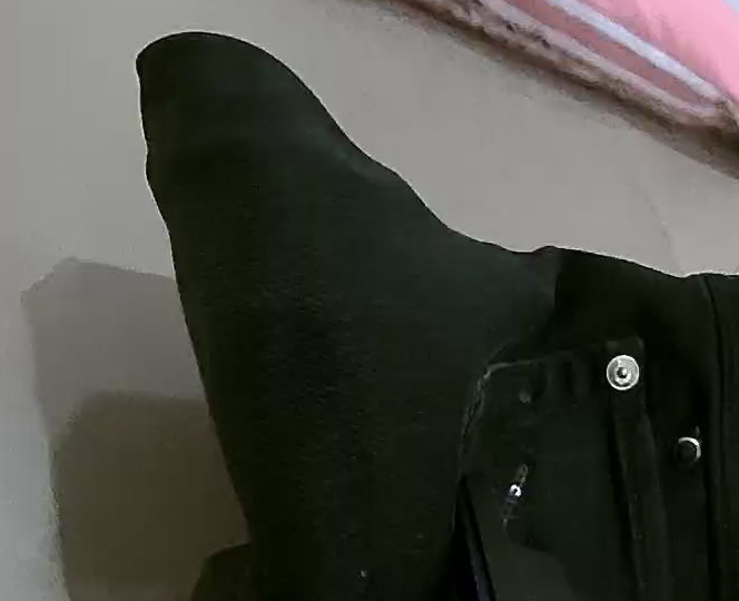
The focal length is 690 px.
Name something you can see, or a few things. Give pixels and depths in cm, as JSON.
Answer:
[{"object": "black pants", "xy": [329, 360], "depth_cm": 10.3}]

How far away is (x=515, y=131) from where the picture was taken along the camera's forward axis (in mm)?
347

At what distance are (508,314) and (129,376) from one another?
0.368 ft

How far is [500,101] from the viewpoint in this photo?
13.99 inches

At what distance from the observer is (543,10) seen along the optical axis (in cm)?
34.5

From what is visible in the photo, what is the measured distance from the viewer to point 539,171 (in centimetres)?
33.8

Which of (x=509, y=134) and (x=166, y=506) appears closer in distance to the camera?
(x=166, y=506)

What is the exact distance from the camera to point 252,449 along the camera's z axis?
102 mm

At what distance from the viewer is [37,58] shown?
226 millimetres

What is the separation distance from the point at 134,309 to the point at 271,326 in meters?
0.108

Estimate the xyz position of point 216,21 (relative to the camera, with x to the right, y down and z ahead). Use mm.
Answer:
(-67, -123, 281)

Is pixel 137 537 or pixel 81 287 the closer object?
pixel 137 537

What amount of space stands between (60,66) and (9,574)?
17.9 centimetres

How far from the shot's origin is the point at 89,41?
242mm

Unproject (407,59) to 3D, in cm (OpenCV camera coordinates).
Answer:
(1.9, -12.1, 33.2)

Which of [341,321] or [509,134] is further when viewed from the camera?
[509,134]

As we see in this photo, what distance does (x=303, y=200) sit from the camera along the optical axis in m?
0.115

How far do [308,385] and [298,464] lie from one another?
12 mm
